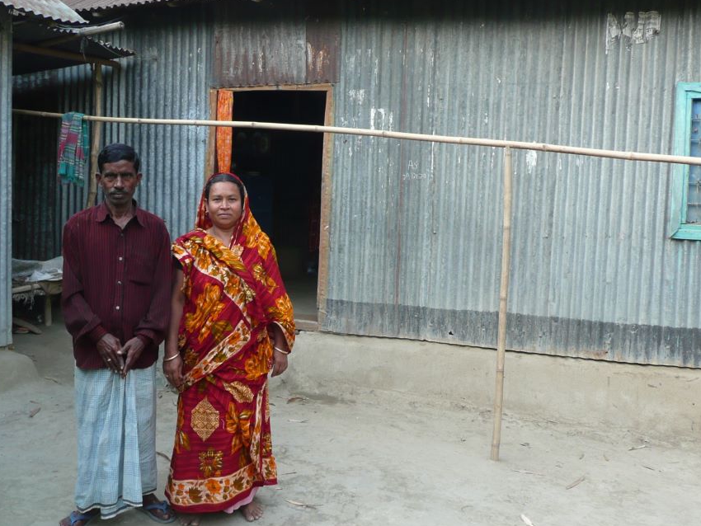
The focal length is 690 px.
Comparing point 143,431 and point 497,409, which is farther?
point 497,409

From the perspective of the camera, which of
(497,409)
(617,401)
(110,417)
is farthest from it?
(617,401)

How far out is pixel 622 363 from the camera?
521 centimetres

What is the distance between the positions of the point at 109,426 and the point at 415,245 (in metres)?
3.19

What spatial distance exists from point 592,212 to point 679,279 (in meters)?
0.81

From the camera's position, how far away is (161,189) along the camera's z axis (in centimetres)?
655

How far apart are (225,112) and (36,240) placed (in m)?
2.61

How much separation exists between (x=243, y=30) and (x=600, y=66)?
10.2 ft

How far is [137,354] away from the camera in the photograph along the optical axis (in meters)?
3.12

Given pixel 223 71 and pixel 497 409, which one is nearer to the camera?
pixel 497 409

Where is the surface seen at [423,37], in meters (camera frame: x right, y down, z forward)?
(0.61, -1.87, 5.66)

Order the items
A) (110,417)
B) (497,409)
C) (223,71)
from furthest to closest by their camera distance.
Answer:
(223,71)
(497,409)
(110,417)

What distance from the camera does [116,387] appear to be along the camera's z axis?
3192 mm

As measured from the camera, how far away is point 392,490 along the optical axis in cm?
389

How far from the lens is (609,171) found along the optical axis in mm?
5183

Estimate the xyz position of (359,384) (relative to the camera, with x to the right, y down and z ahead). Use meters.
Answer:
(0.08, 1.04, 5.85)

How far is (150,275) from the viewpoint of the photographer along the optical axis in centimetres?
322

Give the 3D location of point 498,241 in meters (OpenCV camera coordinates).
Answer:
(1.19, -0.17, 5.48)

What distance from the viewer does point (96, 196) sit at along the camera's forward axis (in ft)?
21.9

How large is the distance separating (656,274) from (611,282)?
0.32 meters

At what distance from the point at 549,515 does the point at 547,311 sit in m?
2.07

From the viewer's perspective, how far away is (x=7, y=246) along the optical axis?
5.70 m

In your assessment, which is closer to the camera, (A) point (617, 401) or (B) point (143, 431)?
(B) point (143, 431)
